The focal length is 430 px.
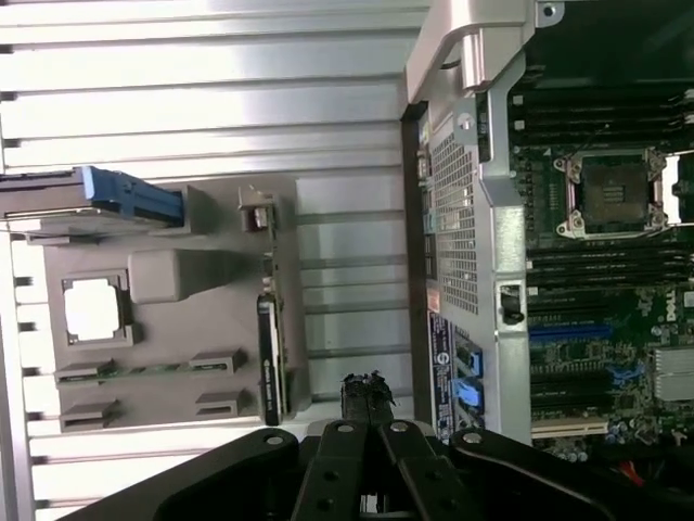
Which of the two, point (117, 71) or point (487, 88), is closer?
point (487, 88)

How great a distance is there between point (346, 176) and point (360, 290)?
10.1 centimetres

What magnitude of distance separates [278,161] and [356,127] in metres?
0.07

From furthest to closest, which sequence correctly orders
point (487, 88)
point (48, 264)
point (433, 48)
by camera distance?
point (48, 264) → point (433, 48) → point (487, 88)

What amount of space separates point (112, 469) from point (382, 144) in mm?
377

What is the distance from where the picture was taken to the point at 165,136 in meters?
0.37

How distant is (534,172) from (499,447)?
0.31 meters

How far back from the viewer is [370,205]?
0.38 metres

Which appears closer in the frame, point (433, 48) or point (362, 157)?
point (433, 48)

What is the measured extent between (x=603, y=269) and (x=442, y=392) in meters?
0.17

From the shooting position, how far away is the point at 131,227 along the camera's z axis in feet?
1.00

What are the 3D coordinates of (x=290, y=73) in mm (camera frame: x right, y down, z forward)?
(-49, -168, 371)

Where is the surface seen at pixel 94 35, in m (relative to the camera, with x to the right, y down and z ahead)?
(-0.218, -0.200, 0.367)

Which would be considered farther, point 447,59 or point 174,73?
point 174,73

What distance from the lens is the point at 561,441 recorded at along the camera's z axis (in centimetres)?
36.8

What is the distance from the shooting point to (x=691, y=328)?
369mm

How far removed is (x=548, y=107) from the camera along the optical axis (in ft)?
1.17

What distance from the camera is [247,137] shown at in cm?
37.2

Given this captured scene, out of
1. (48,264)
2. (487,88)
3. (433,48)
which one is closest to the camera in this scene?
(487,88)

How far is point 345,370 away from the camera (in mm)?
382

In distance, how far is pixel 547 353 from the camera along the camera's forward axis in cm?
36.7

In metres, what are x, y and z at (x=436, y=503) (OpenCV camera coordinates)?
(0.016, 0.042, 0.075)

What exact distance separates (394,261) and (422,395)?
0.12 meters
